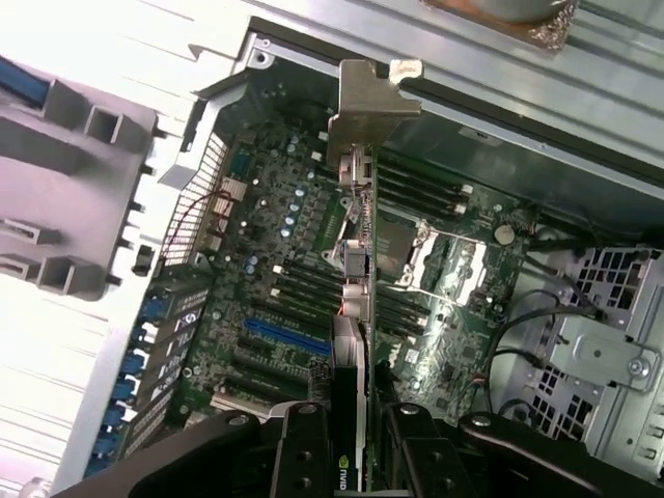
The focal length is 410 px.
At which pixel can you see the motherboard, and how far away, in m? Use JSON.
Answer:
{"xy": [270, 238], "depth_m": 0.404}

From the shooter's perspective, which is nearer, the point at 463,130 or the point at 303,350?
the point at 463,130

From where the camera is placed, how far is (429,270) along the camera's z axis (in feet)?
1.313

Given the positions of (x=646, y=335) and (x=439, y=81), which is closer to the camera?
(x=646, y=335)

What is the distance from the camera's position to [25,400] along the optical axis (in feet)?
1.391

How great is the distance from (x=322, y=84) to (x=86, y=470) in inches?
11.85

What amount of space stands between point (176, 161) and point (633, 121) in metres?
0.457

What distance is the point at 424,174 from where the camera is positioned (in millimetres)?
402

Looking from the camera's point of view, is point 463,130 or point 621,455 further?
point 621,455

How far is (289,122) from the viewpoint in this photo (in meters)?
0.402

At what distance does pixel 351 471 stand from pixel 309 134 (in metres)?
0.331

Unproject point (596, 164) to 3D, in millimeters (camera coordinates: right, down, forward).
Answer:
(170, -57, 259)

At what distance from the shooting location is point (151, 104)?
41.9cm

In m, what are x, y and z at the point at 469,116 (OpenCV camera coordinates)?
(0.087, -0.087, 0.257)

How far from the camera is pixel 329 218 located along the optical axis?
1.326 ft

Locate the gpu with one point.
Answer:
(356, 311)

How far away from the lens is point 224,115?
0.287 m

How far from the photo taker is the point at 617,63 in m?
0.430

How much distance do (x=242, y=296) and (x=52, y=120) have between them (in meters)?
0.245
